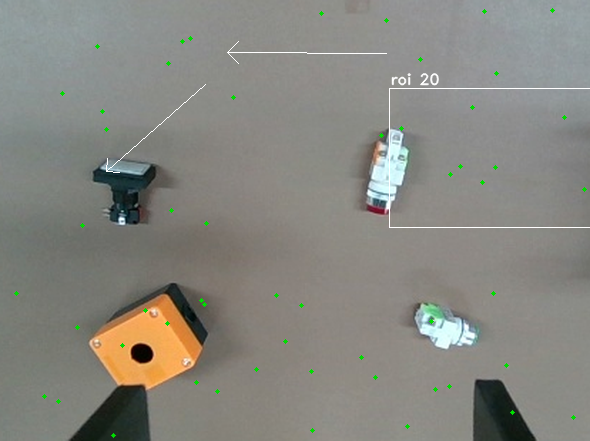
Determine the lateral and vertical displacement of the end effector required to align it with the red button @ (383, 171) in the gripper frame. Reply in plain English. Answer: Needs 4.3 centimeters to the right and 4.5 centimeters up to point at the red button @ (383, 171).
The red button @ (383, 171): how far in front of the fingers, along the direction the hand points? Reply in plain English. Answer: About 36.7 centimeters, forward only.
